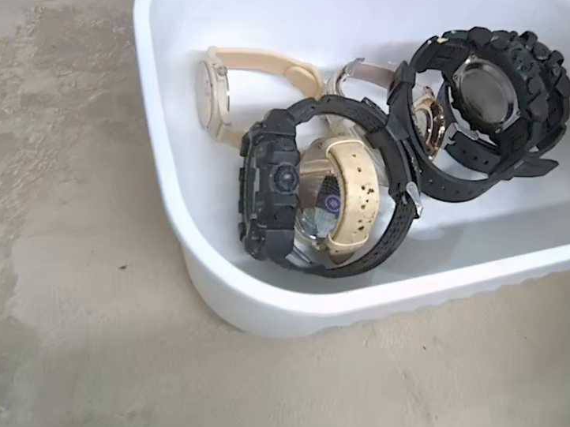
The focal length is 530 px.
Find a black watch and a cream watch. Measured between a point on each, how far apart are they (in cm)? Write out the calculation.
Black watch: pixel (485, 62), depth ~ 26.7 cm
Cream watch: pixel (226, 59), depth ~ 25.8 cm
Offset across the image ~ 12.7 cm
Depth offset = 26.7 - 25.8 = 0.9 cm
Total distance = sqrt(offset across the image**2 + depth offset**2) = sqrt(12.7**2 + 0.9**2) = 12.7 cm
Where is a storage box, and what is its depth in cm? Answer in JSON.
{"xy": [321, 3], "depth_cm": 26.4}
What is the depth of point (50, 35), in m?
0.256
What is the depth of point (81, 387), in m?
0.187
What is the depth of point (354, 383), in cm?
21.8
